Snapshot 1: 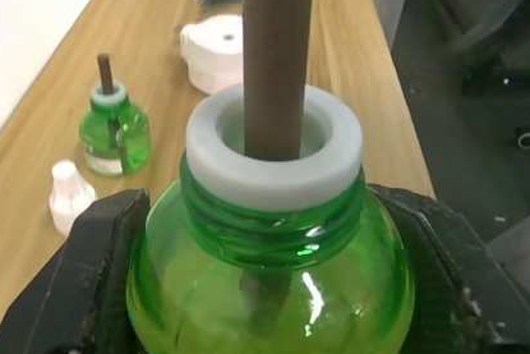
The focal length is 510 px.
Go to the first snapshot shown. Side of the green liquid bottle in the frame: left.
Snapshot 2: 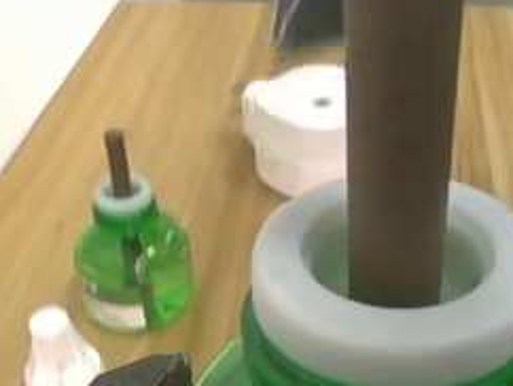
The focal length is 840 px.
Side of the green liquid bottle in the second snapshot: left.
